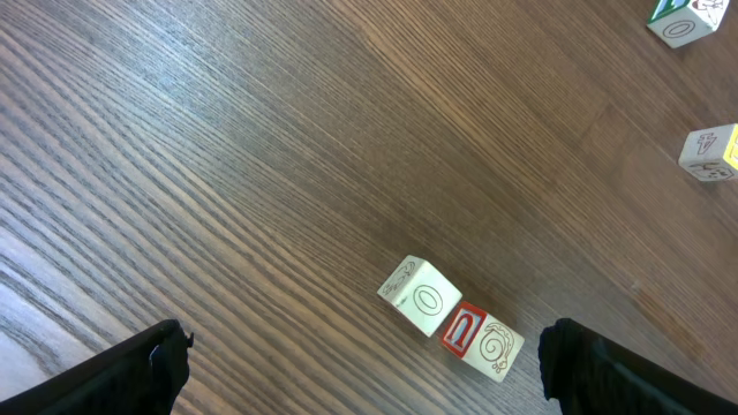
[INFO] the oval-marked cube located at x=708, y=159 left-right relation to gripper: right
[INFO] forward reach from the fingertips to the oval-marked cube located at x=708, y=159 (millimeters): 187
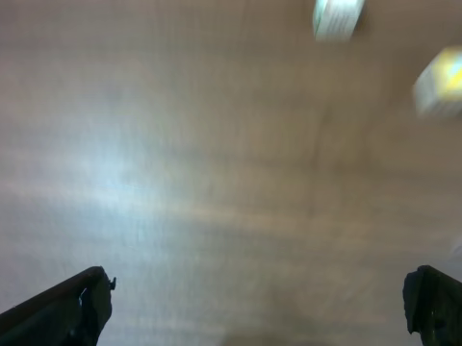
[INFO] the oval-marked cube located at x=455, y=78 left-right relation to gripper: right
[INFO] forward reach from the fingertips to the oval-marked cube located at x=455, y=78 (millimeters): 146
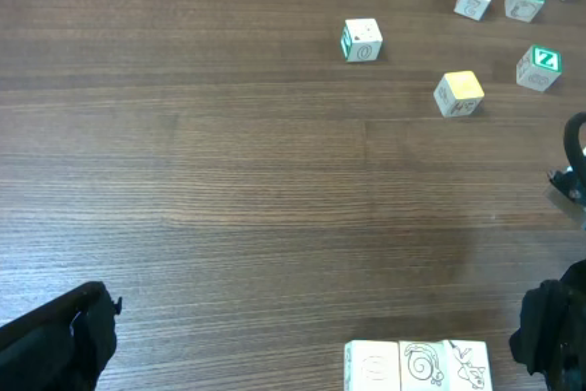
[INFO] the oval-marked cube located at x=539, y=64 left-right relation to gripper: right
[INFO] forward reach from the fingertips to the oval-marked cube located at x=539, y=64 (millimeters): 348
